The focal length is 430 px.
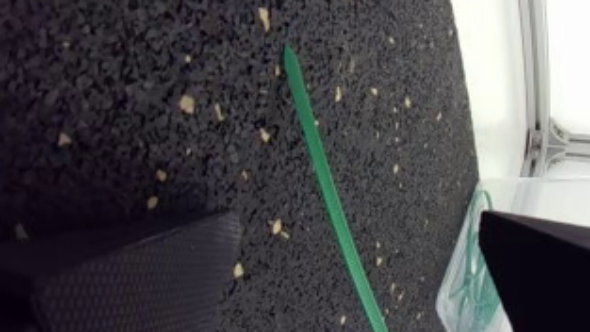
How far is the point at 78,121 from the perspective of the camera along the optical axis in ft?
0.29

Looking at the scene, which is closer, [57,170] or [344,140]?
[57,170]

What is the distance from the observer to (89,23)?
0.09m

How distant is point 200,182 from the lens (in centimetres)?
11.9

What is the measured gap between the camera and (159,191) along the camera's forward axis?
0.11m

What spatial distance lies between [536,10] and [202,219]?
648mm

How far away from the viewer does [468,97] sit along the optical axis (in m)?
0.31

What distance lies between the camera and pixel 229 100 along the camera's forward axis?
123 mm

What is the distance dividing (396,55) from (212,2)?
0.393ft

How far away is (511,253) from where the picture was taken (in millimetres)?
80

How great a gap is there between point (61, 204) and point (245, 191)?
0.06 m

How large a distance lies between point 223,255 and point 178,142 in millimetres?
32

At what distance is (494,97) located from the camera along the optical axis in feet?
1.45

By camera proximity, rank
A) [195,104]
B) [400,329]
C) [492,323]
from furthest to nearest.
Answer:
[492,323]
[400,329]
[195,104]

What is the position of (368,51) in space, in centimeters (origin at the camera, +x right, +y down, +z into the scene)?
(3.2, -5.0, 18.2)

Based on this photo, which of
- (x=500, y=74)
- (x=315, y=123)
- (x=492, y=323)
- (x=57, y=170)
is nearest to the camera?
(x=57, y=170)

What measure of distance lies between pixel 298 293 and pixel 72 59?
0.12m

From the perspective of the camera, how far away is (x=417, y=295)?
28.0cm

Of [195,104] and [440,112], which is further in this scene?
[440,112]

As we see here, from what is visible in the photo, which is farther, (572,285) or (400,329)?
(400,329)

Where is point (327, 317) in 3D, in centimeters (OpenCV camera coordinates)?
(1.2, 6.9, 18.5)

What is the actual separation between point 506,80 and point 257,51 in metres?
0.47

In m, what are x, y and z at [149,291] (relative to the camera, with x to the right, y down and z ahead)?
(-0.026, 0.023, 0.071)
